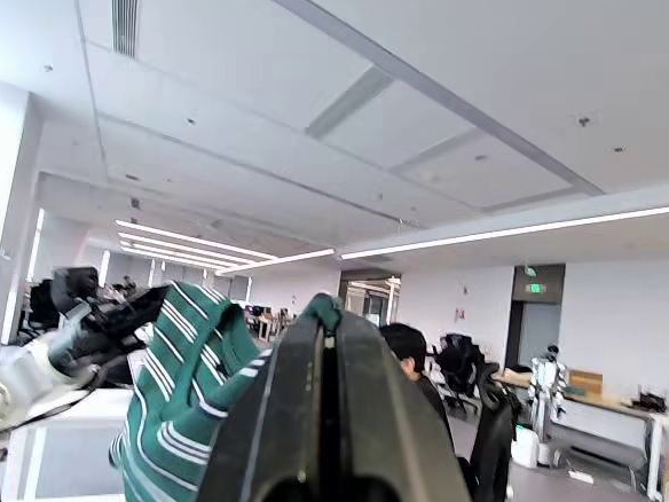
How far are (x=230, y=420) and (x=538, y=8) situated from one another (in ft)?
6.004

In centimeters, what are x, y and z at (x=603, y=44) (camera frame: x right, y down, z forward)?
(113.2, -86.9, 149.6)

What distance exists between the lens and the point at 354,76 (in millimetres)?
1845

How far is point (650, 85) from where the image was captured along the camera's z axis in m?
1.657

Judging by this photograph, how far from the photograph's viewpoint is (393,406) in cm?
5.8

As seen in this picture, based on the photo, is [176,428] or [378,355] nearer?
[378,355]

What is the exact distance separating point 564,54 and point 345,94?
3.382ft

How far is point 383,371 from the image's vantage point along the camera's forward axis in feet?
0.213

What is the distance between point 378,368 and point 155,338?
0.144 meters

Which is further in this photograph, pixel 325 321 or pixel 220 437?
pixel 325 321

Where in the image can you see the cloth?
(180, 406)

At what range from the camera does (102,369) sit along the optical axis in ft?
1.247

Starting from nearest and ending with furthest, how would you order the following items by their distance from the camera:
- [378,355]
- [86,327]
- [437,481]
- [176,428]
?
[437,481], [378,355], [176,428], [86,327]

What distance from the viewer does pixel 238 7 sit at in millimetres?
1561

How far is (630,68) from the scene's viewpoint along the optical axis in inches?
62.42

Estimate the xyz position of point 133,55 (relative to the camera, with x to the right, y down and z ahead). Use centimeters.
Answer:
(-103.3, -100.0, 190.3)

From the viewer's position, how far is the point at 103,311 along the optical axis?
37.4 cm
